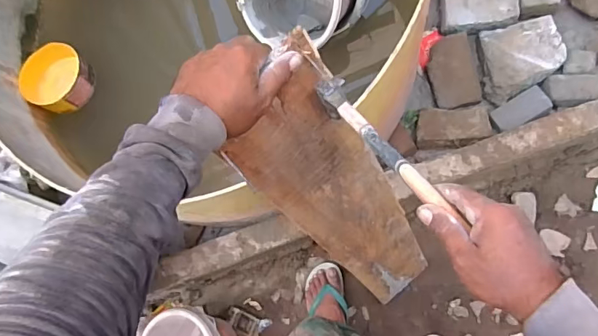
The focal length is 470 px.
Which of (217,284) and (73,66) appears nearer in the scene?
(73,66)

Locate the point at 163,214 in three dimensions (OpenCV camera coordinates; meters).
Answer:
(-0.117, 0.041, 0.403)

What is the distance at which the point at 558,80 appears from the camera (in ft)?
4.086

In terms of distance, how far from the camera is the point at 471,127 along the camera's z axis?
124.7 cm

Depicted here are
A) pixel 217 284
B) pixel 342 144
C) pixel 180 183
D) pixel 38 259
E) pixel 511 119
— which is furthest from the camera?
pixel 217 284

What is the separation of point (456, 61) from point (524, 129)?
11.02 inches

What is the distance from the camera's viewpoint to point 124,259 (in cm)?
37.1

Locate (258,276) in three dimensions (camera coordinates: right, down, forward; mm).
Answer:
(-121, 325, 1402)

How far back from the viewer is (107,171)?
15.58 inches

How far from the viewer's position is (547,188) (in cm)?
136.1

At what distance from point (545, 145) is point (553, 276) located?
818 mm

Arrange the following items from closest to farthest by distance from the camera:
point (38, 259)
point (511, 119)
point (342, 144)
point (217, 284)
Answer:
point (38, 259)
point (342, 144)
point (511, 119)
point (217, 284)

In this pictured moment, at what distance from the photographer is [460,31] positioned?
4.293ft

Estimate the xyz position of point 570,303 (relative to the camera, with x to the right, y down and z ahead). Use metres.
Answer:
(0.225, 0.112, 0.386)

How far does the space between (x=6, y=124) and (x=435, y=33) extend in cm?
114.9

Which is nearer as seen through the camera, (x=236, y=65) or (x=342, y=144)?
(x=236, y=65)

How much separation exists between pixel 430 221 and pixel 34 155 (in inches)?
37.39

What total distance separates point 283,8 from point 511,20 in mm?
635

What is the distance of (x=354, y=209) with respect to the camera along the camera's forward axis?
2.727 ft

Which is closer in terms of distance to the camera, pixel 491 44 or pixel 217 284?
pixel 491 44

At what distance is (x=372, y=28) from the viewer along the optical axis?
1.364 metres

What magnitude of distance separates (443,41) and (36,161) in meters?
1.067

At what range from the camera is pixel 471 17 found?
4.321 feet
